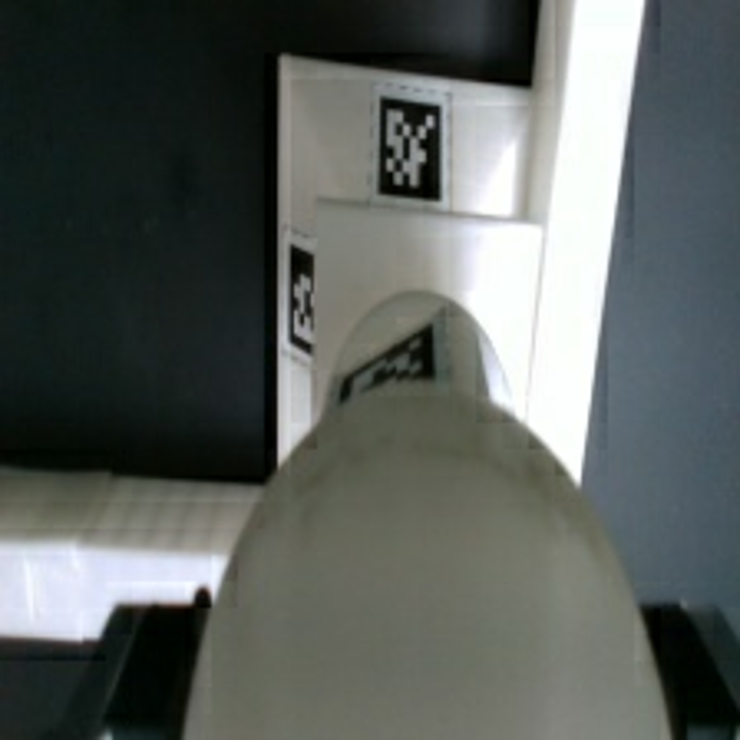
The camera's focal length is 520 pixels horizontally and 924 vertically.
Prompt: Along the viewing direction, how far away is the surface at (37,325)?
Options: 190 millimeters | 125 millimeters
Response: 190 millimeters

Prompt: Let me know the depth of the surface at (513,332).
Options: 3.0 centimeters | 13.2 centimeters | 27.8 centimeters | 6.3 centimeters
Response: 13.2 centimeters

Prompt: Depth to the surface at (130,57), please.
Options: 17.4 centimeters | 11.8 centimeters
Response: 17.4 centimeters

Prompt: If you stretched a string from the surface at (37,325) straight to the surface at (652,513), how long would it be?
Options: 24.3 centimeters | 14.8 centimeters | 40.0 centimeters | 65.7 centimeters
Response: 24.3 centimeters

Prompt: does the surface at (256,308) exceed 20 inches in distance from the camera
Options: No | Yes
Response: No

